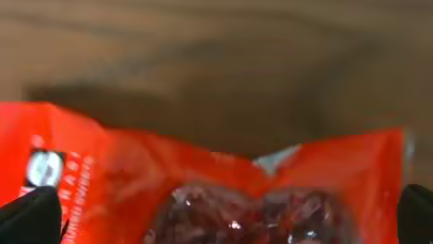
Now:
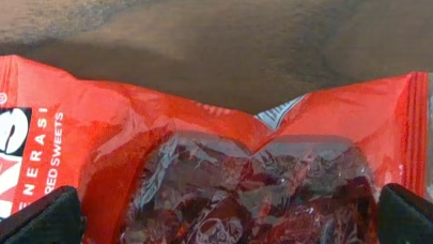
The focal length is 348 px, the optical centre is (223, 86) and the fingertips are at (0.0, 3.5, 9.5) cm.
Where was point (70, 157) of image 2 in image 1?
[95, 199]
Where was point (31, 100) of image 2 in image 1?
[63, 144]
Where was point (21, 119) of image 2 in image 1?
[55, 160]
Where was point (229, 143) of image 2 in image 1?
[231, 192]
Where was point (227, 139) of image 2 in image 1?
[230, 188]
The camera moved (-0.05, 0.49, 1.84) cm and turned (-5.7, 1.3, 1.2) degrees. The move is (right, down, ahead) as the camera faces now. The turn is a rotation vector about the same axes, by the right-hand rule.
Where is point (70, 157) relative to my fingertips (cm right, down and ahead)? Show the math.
Same point in image 1: (95, 199)
Lens distortion: small
Without the rotation = (95, 199) rotated by (5.7, -1.3, -1.2) degrees = (92, 165)
Disparity in x = 92 - 70 = 22 px
Pixels from centre = 92 - 223 = -131 px
Depth = (focal length * move right - pixels from centre * move ahead) / disparity = (348 * (-0.05) - (-131) * 1.84) / 22 = (-17.4 - (-241.04)) / 22 = 223.64 / 22 = 10.2 cm
Right of the camera = (x - centre x) * depth / focal length = (70 - 223) * 10.2 / 348 = -4.5 cm
Down from the camera = (y - centre y) * depth / focal length = (157 - 86) * 10.2 / 348 = 2.1 cm
Offset = (right, down, depth) - fingertips = (-4.5, 2.1, 10.2) - (0.0, 3.5, 9.5) = (-4.5, -1.4, 0.7) cm
If I closed now, would that point be between the fingertips? maybe
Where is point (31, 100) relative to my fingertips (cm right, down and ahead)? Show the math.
Same point in image 1: (63, 144)
Lens distortion: small
Without the rotation = (63, 144) rotated by (5.7, -1.3, -1.2) degrees = (56, 113)
Disparity in x = 56 - 31 = 25 px
Pixels from centre = 56 - 223 = -167 px
Depth = (focal length * move right - pixels from centre * move ahead) / disparity = (348 * (-0.05) - (-167) * 1.84) / 25 = (-17.4 - (-307.28)) / 25 = 289.88 / 25 = 11.6 cm
Right of the camera = (x - centre x) * depth / focal length = (31 - 223) * 11.6 / 348 = -6.4 cm
Down from the camera = (y - centre y) * depth / focal length = (100 - 86) * 11.6 / 348 = 0.5 cm
Offset = (right, down, depth) - fingertips = (-6.4, 0.5, 11.6) - (0.0, 3.5, 9.5) = (-6.4, -3.0, 2.1) cm
If I closed now, would that point be between the fingertips? no
